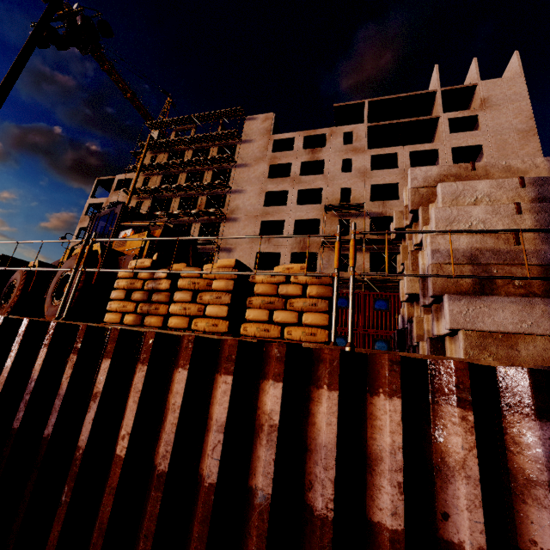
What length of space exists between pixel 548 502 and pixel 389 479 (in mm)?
989

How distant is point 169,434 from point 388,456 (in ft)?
6.43

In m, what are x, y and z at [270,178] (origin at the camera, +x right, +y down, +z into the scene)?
(-0.62, -12.76, 36.28)

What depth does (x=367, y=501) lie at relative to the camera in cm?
218

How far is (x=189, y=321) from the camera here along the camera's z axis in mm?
4121

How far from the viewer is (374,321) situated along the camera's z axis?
17.5m

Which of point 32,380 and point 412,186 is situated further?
point 412,186

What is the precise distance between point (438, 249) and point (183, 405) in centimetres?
329

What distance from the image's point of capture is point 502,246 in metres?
3.07

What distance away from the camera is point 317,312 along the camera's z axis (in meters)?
3.79

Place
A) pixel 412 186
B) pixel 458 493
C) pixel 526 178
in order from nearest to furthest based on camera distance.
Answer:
pixel 458 493 < pixel 526 178 < pixel 412 186

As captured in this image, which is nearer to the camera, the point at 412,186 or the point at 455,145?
the point at 412,186

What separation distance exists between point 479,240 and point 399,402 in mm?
2168

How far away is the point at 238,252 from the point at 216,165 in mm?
13562

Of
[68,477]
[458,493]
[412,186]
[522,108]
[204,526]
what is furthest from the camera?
[522,108]

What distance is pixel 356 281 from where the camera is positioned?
26031 mm

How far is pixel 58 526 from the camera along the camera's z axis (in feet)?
8.61

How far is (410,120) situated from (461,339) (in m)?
36.6

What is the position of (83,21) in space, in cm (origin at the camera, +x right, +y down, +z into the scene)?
(-672, -889, 966)

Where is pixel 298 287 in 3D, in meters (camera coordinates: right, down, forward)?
(0.34, 0.18, 3.96)

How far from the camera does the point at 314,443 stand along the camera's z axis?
2.36 meters

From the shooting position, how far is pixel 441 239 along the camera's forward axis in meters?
3.28

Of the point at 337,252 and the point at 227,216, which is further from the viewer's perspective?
the point at 227,216
